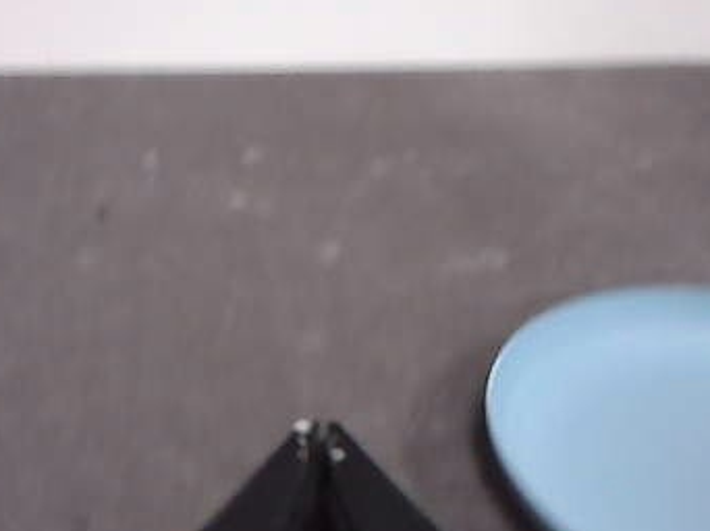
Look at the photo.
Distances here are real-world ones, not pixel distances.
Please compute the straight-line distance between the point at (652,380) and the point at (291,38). 0.472 m
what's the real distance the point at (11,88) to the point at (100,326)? 0.352 m
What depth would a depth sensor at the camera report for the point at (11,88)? 0.693 m
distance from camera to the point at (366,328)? 0.427 m
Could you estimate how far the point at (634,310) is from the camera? 0.410 m
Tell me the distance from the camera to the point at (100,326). 0.414 m
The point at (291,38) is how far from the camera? 0.766 m
